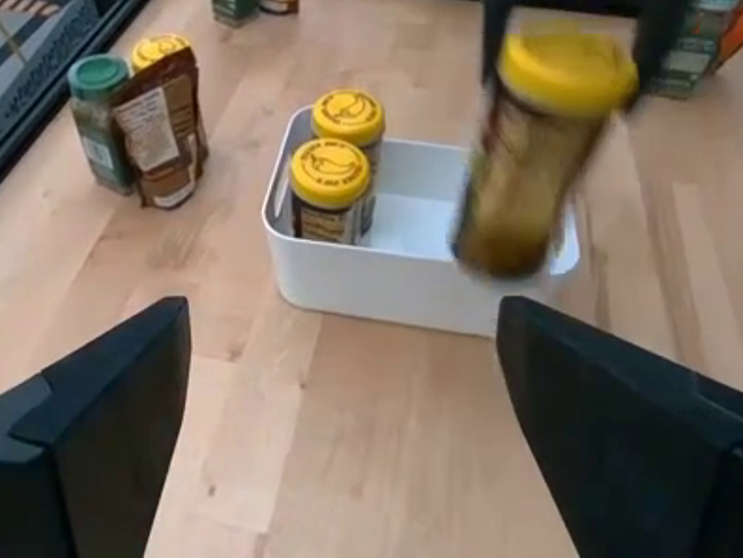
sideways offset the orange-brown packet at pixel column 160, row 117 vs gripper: 0.105 m left.
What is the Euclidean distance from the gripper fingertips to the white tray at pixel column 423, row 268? 0.264 m.
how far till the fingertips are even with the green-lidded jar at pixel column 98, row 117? That'd be 0.356 m.
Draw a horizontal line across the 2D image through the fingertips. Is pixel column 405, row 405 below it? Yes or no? Yes.
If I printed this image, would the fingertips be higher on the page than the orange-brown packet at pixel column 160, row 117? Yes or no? No.
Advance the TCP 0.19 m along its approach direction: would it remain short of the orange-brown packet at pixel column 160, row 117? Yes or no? Yes
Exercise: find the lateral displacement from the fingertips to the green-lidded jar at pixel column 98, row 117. Roughly 0.152 m left.
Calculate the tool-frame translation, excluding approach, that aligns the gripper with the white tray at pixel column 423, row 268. It's 0.072 m right and 0.092 m down in the gripper's frame.
